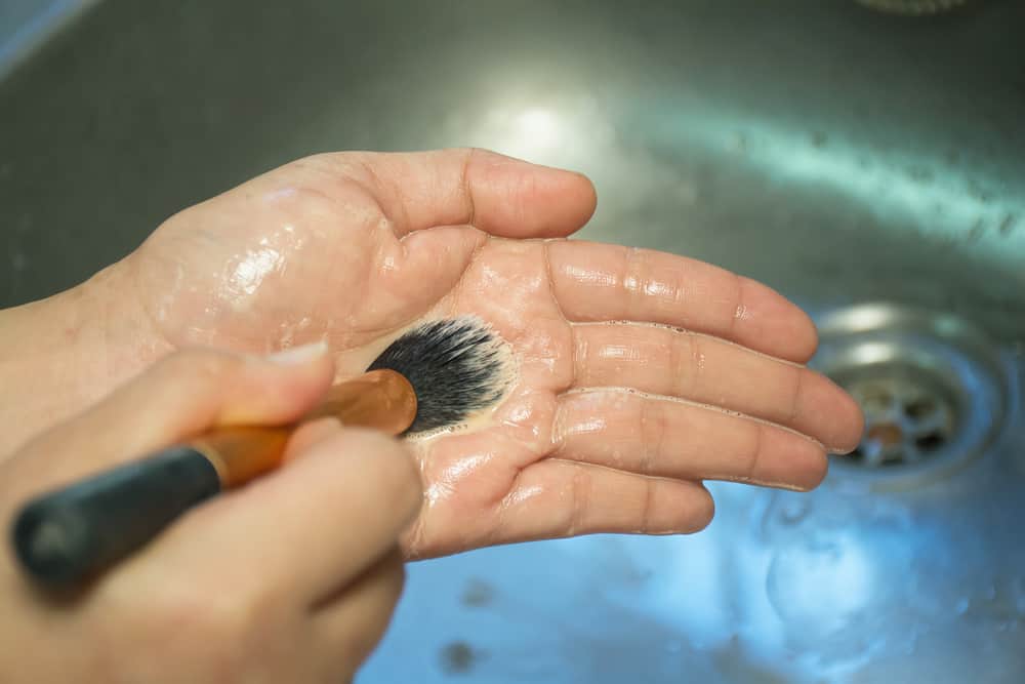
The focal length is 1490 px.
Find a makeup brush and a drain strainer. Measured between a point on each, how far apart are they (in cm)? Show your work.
Makeup brush: pixel (249, 452), depth ≈ 33.7 cm
Drain strainer: pixel (912, 391), depth ≈ 52.8 cm
Difference in the image plane ≈ 20.1 cm
Depth difference = 52.8 - 33.7 = 19.1 cm
Total distance = √(difference in the image plane² + depth difference²) = √(20.1² + 19.1²) = 27.7 cm
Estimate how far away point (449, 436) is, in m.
0.438
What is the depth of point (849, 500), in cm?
50.2
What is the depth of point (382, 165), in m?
0.443
